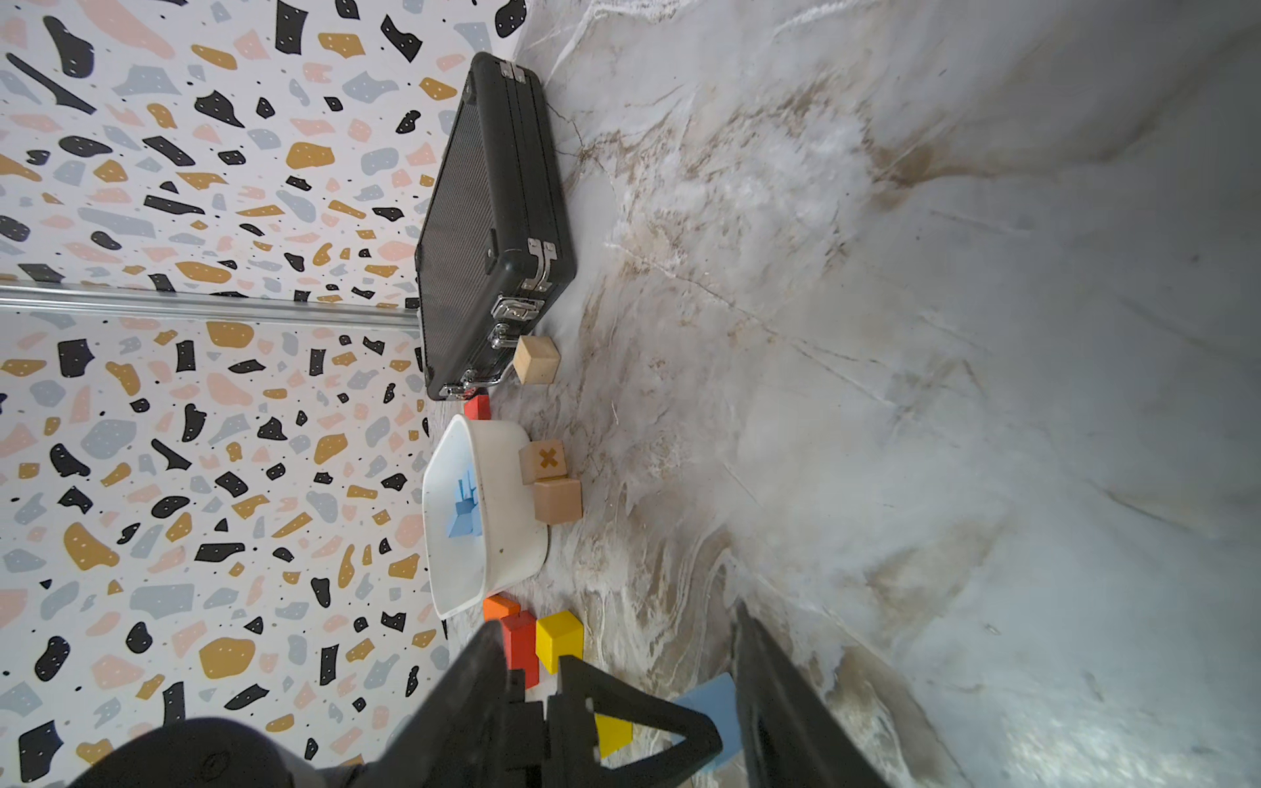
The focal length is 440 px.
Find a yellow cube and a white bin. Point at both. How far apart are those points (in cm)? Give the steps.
Yellow cube: at (558, 630), depth ≈ 35.9 cm
White bin: at (457, 565), depth ≈ 56.4 cm
Difference across the image ≈ 16.0 cm
Depth difference = 56.4 - 35.9 = 20.5 cm
Distance = √(difference across the image² + depth difference²) = √(16.0² + 20.5²) = 26.0 cm
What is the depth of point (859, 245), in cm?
17.8
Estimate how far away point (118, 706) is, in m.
0.608
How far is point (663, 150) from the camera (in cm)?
27.5
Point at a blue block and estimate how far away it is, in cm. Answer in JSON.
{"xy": [711, 699], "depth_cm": 22.4}
